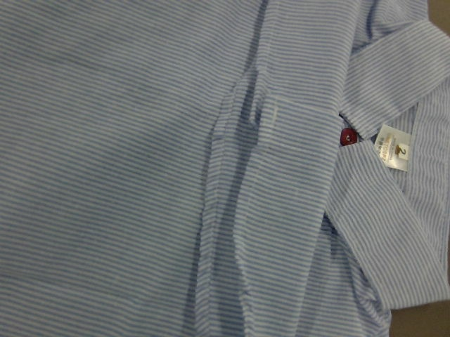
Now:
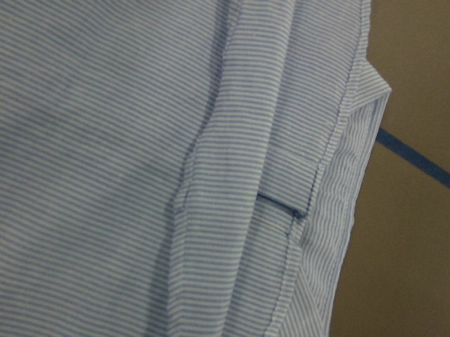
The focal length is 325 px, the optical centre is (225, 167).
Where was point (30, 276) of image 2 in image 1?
[204, 236]
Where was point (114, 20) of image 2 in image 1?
[237, 33]
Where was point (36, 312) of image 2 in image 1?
[212, 264]
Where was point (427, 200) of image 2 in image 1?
out of view
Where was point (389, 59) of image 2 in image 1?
out of view
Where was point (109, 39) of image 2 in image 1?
[235, 49]
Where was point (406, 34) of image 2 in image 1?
out of view
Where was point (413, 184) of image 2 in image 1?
out of view
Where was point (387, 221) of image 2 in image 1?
out of view
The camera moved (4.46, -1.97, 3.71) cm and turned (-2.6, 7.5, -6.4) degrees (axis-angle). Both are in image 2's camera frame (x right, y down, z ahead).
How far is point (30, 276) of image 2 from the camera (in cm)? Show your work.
Same point in image 1: (204, 236)
Lens distortion: small
With the camera's turn undone = (204, 236) rotated by (2.6, -7.5, 6.4) degrees = (154, 217)
Disparity in x = 154 - 30 = 124 px
Pixels from centre = 154 - 225 = -71 px
Depth = (focal length × move right - pixels from centre × move ahead) / disparity = (325 × 4.46 - (-71) × 3.71) / 124 = (1449.5 - (-263.41)) / 124 = 1712.91 / 124 = 13.8 cm
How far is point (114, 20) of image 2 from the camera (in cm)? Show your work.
Same point in image 1: (237, 33)
Lens distortion: small
With the camera's turn undone = (237, 33) rotated by (2.6, -7.5, 6.4) degrees = (210, 15)
Disparity in x = 210 - 114 = 96 px
Pixels from centre = 210 - 225 = -15 px
Depth = (focal length × move right - pixels from centre × move ahead) / disparity = (325 × 4.46 - (-15) × 3.71) / 96 = (1449.5 - (-55.65)) / 96 = 1505.15 / 96 = 15.7 cm
